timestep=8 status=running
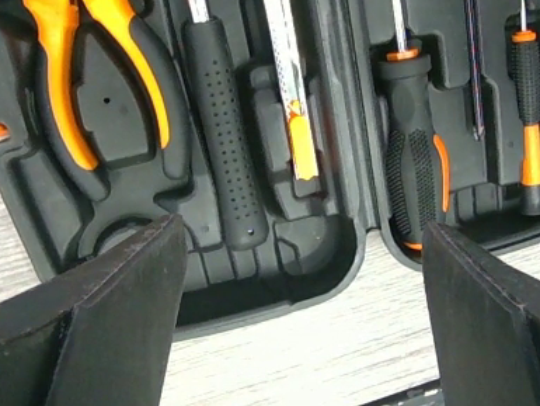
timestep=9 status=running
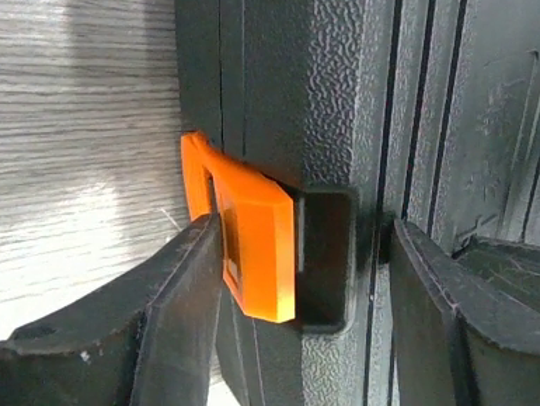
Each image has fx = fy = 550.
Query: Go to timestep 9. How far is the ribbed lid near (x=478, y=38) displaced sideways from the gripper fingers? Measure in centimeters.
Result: Close to 4cm to the right.
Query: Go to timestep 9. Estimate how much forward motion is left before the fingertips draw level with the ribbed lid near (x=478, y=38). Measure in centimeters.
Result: About 3cm along the axis.
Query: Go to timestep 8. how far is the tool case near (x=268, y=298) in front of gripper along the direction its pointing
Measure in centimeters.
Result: Looks like 4cm.
